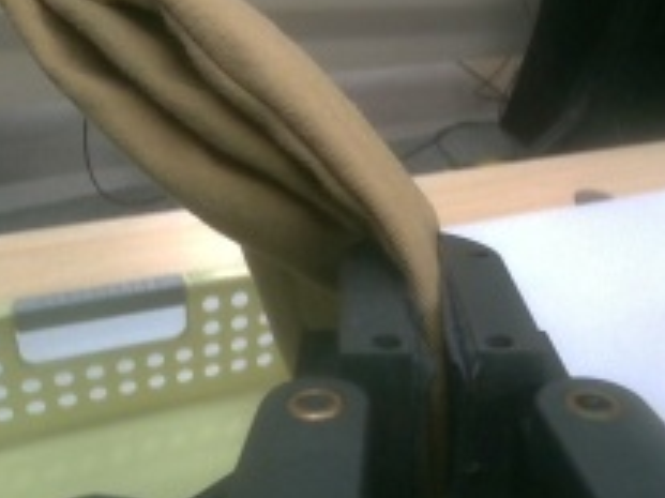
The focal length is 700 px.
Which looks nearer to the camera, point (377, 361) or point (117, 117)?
point (377, 361)

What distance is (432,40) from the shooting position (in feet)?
5.959

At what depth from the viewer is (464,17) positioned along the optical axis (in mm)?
1817

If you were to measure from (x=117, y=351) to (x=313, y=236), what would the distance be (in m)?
0.264

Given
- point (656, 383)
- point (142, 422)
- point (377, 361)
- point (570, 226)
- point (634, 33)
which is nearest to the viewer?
point (377, 361)

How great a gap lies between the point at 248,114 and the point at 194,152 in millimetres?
16

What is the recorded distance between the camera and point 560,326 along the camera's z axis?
481 mm

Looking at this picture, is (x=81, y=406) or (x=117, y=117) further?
(x=81, y=406)

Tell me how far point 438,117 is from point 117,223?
1.700 meters

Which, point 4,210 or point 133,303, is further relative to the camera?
point 4,210

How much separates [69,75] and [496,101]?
7.029 feet

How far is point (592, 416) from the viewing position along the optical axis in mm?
68

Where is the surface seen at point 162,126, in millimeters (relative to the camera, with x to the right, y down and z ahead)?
(-27, -20, 112)

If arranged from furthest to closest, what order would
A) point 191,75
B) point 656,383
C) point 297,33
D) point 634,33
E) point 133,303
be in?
point 297,33 > point 634,33 > point 656,383 > point 133,303 > point 191,75

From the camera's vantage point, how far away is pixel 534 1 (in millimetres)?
1878

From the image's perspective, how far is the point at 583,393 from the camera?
0.072 metres

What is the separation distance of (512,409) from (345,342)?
2.0 centimetres

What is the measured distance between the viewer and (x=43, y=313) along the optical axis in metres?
0.325

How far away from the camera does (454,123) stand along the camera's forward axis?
222.8cm

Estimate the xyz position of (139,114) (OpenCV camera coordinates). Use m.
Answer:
(-0.031, -0.021, 0.112)

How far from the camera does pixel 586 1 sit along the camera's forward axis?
1.567 metres

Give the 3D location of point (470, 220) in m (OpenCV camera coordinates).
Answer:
(0.120, -0.025, 0.604)

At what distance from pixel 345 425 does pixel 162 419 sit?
1.084 feet
